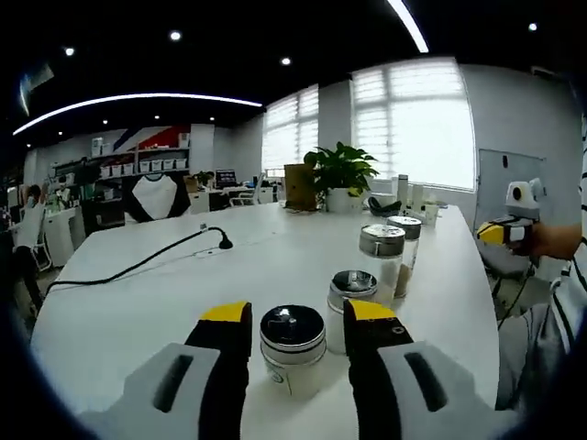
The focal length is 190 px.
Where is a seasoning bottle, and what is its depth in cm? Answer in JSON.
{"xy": [410, 225], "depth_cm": 23.3}
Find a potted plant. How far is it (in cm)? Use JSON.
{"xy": [343, 169], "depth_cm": 90.3}
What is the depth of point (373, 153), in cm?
237.2
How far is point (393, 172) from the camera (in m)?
2.214
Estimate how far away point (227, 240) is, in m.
0.471
